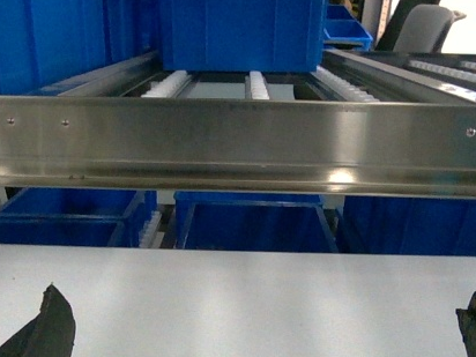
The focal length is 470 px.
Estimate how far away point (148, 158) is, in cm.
50.3
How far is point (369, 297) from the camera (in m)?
0.498
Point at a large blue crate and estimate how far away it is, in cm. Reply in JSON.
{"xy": [214, 35], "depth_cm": 89.9}
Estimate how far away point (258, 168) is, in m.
0.505
